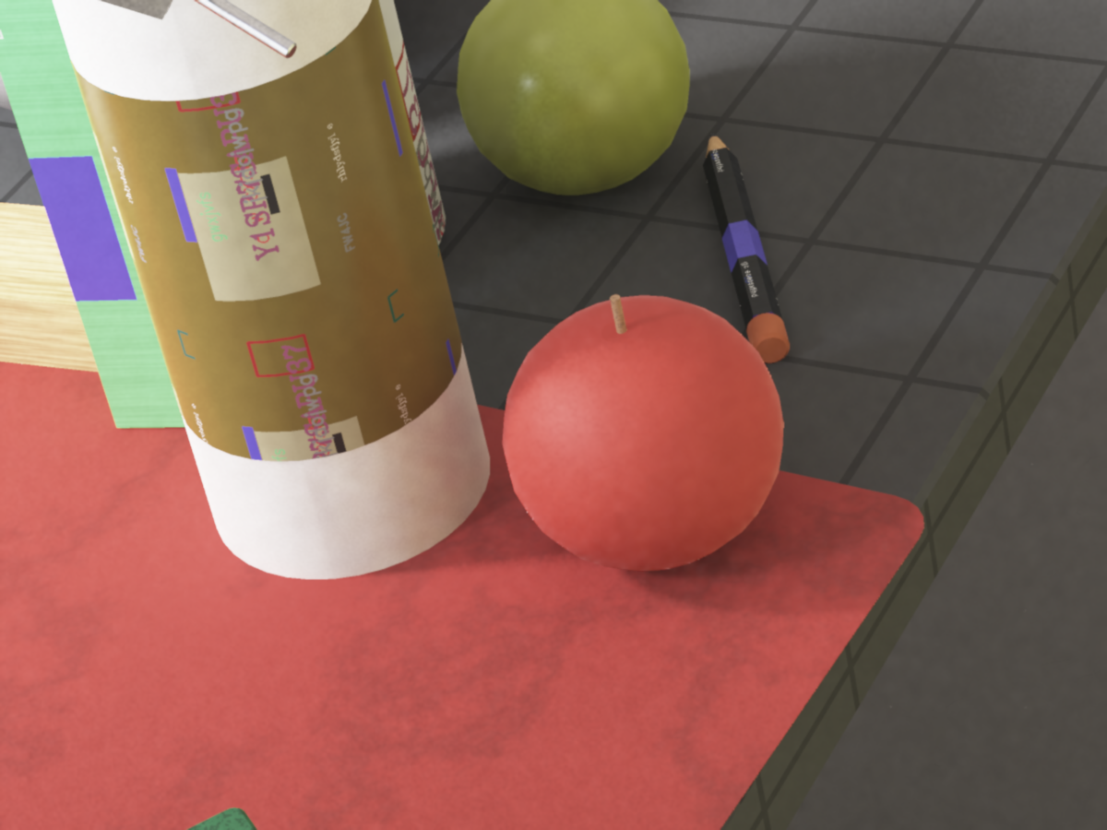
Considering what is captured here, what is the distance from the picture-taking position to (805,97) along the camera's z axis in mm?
1023

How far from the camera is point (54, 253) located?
984 mm

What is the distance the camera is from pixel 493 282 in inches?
38.41

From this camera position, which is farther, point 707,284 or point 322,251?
point 707,284

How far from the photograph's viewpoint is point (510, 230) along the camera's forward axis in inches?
39.19

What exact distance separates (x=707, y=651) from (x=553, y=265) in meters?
0.18

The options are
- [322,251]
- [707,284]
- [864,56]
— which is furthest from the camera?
[864,56]

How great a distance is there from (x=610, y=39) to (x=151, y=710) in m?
0.24

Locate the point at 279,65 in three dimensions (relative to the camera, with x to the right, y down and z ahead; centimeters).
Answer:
(-6.4, -8.2, 79.1)

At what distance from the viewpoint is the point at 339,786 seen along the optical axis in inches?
32.23

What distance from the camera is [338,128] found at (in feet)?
2.65

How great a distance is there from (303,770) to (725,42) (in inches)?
12.93

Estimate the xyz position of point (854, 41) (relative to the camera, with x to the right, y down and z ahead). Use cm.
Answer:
(9.3, -11.5, 104.3)

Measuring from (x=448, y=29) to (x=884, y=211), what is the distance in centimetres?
19.1

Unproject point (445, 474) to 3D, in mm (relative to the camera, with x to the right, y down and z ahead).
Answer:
(-28, 15, 879)

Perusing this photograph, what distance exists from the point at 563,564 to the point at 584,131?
15.3cm

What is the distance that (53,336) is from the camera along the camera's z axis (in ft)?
3.19

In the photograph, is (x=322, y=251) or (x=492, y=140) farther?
(x=492, y=140)

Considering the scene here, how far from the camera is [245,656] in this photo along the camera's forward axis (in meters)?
0.86

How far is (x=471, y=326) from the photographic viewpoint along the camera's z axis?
37.82 inches

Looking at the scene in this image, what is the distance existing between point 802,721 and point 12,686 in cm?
20.7

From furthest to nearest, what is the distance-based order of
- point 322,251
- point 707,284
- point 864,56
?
point 864,56 → point 707,284 → point 322,251
